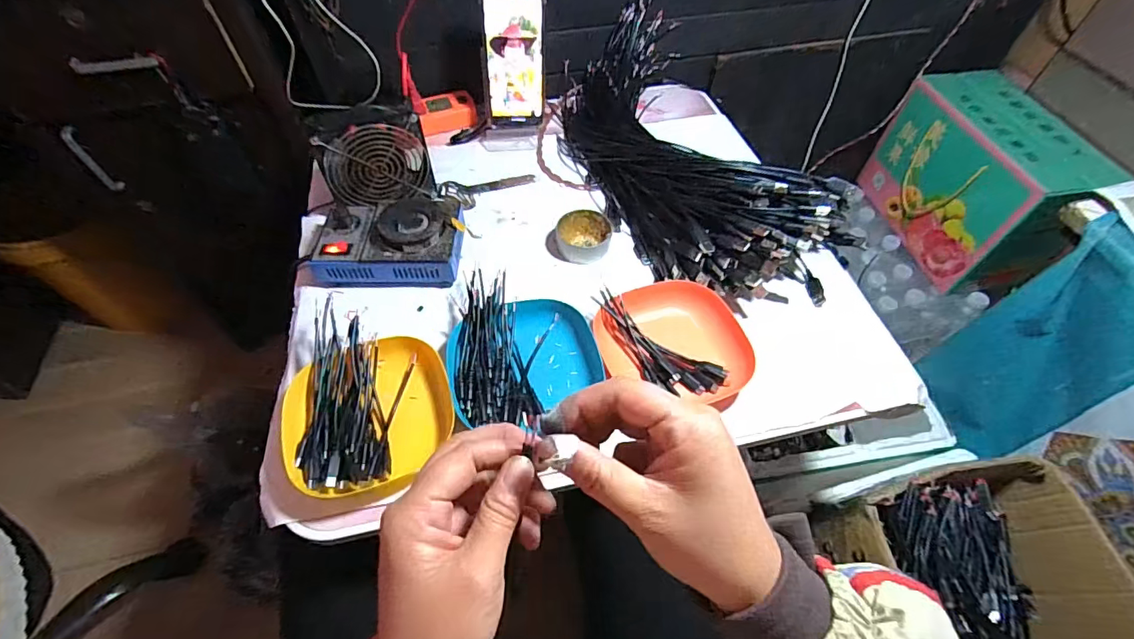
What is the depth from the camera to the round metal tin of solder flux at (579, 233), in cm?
58.4
